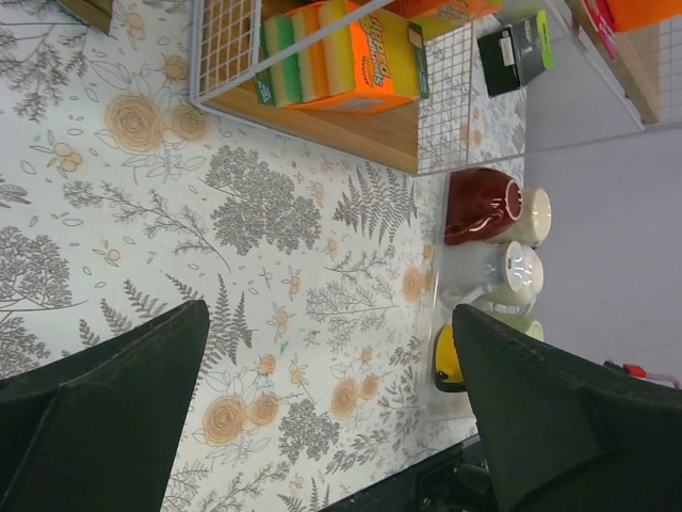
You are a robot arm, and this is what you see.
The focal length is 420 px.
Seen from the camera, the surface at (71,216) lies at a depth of 10 inches.
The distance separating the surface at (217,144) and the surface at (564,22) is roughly 10 inches.
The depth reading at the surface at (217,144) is 13 inches.
